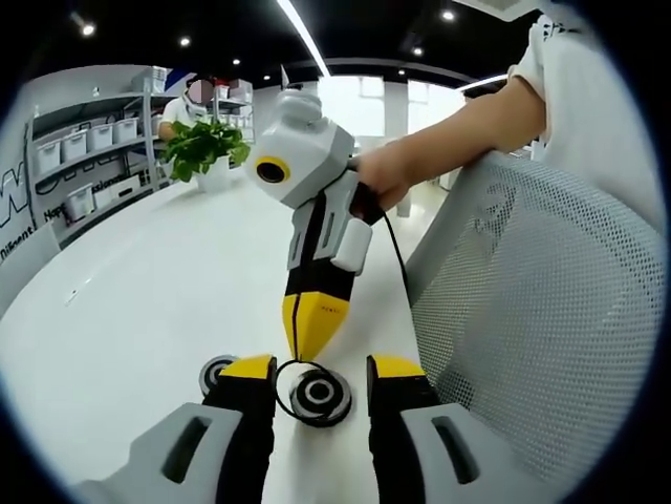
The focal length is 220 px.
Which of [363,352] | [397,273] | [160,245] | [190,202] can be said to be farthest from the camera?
[190,202]

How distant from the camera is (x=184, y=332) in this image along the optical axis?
18.9cm

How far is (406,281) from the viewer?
274mm

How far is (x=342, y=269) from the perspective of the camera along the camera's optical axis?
13.7 cm

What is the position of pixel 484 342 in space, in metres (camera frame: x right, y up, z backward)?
(0.122, -0.069, -0.135)

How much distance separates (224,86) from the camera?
2.599m

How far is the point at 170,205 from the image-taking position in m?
0.637

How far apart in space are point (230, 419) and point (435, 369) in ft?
0.570

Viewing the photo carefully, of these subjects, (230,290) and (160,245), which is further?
(160,245)

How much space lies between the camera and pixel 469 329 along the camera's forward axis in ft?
0.513

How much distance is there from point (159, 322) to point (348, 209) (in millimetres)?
245

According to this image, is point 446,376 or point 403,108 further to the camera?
point 403,108

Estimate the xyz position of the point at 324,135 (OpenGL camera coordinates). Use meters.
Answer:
(-0.005, 0.082, -0.136)

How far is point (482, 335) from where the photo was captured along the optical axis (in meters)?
0.140

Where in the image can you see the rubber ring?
(280, 381)

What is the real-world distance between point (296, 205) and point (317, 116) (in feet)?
0.264

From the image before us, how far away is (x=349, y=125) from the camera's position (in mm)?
4625

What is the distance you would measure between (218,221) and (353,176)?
41.5 centimetres
